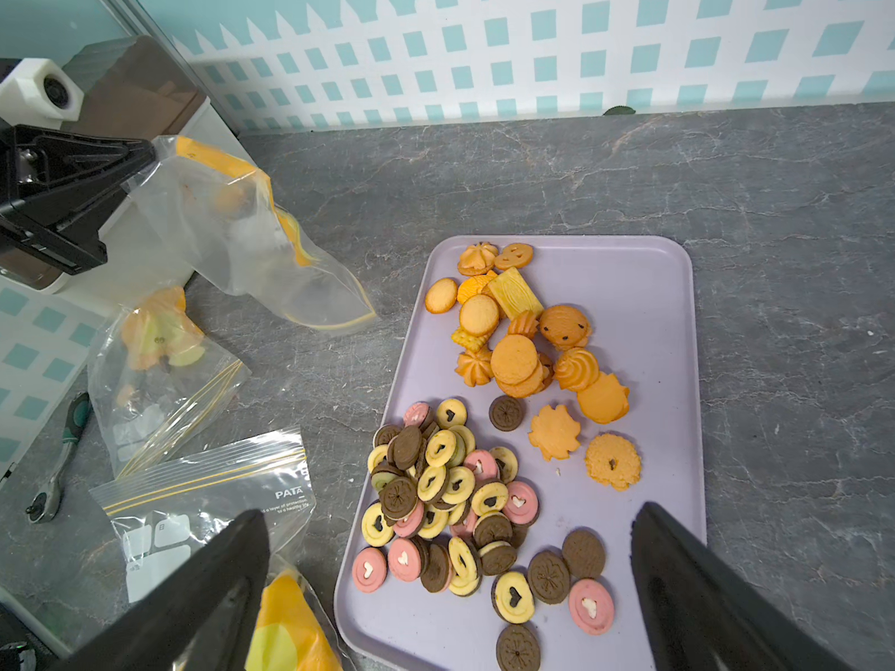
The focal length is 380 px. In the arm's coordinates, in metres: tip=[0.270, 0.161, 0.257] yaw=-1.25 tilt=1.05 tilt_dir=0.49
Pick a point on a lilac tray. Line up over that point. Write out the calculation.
Lilac tray: at (622, 278)
Where the gripper would land: (530, 565)
Gap right in the picture ≈ 0.118 m
Gap up in the picture ≈ 0.235 m
Picture right, in the arm's axes = (cos(yaw), sin(yaw)) = (cos(-1.25), sin(-1.25)) = (0.315, -0.949)
Picture up, in the arm's axes = (-sin(yaw), cos(yaw)) = (0.949, 0.315)
Move = gap right × picture right + gap up × picture up = 0.118 × (0.315, -0.949) + 0.235 × (0.949, 0.315) = (0.260, -0.038) m
New position = tip + move = (0.270, 0.161) + (0.260, -0.038) = (0.530, 0.123) m
Length of the move = √(0.260² + (-0.038)²) = 0.263 m
Lined up to begin with (within 0.02 m)? 0.263 ≥ 0.02, so no
